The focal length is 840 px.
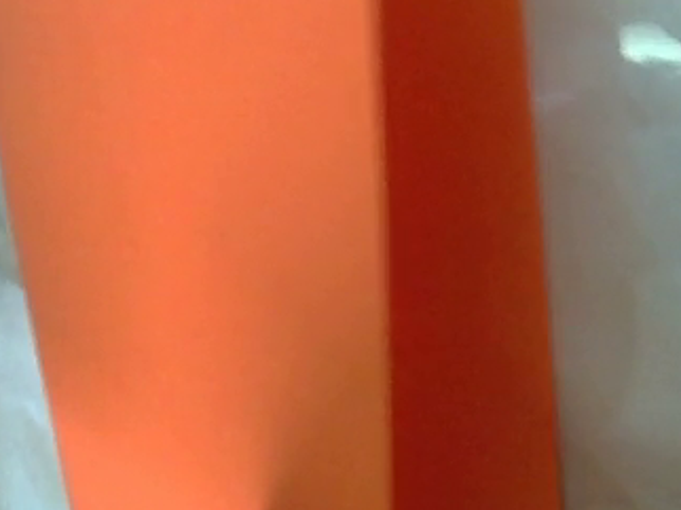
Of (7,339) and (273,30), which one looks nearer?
(273,30)

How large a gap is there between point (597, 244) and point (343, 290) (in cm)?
2.4

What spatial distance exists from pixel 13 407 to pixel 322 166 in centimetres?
12.0

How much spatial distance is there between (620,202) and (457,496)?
3.5cm

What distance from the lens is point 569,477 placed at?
77 millimetres

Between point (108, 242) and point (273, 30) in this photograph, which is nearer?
point (273, 30)

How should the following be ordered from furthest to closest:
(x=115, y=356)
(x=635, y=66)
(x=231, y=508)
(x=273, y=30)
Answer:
(x=115, y=356) → (x=231, y=508) → (x=273, y=30) → (x=635, y=66)

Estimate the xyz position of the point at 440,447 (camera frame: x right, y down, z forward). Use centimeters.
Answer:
(1.0, 1.9, 8.4)

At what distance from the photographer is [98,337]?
131 millimetres

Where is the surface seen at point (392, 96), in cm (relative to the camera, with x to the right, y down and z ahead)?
(0.5, -1.5, 7.8)

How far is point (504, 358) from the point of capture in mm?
78

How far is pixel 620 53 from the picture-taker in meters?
0.065

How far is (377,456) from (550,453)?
0.016 metres

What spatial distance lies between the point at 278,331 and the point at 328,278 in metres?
0.012

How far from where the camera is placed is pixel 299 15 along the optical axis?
8.2 centimetres

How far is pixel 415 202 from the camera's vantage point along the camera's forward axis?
3.13 inches

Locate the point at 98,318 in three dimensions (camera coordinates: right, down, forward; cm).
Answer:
(-3.8, 1.0, 13.0)

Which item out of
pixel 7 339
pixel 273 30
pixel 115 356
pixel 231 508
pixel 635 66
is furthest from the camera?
pixel 7 339

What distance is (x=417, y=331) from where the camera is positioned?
0.083m

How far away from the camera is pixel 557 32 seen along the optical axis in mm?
68

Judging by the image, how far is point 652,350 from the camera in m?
0.069

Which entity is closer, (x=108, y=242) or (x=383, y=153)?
(x=383, y=153)

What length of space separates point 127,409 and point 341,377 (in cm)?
5.8
